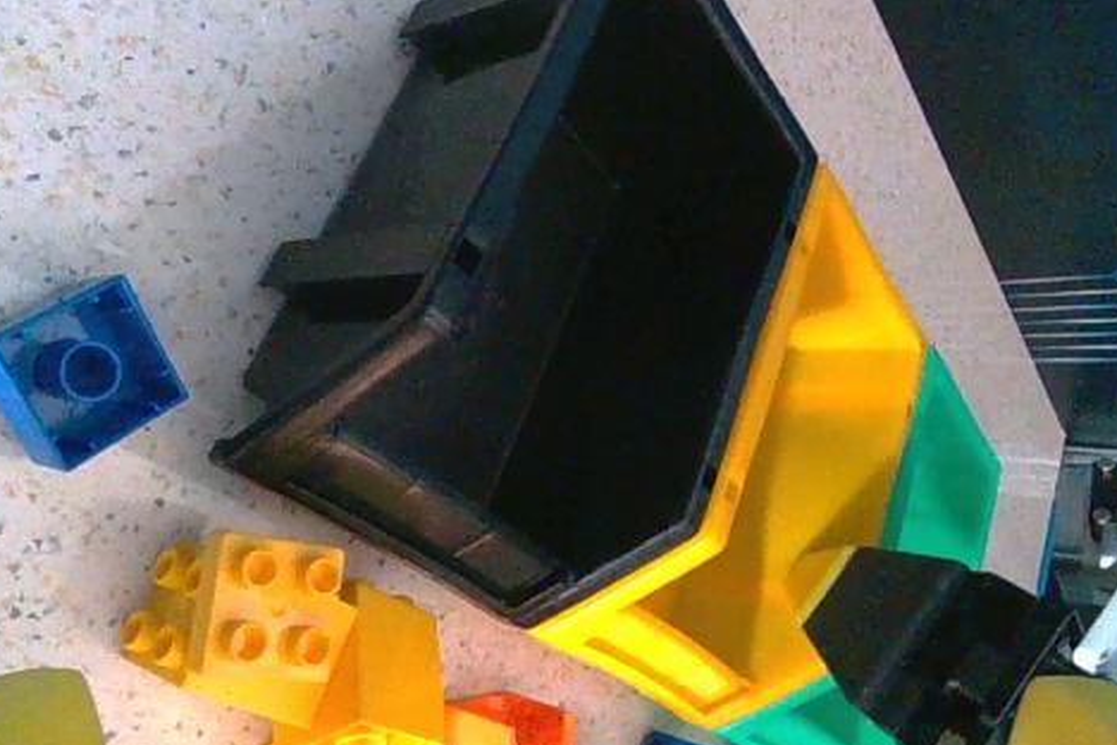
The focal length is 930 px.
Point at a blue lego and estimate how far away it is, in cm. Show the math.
Position in the image: (79, 373)
Edges: (4, 412), (153, 332)
Apparent span = sqrt((153 - 4)**2 + (412 - 332)**2) = 169 px
Physical span ~ 3.4 cm
Depth = focal length * physical span / apparent span = 930 * 3.4 / 169 = 18.7 cm
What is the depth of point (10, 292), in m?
0.21
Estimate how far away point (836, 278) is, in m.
0.36
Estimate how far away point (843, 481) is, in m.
0.38
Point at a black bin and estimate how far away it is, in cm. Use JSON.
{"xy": [500, 366], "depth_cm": 31.4}
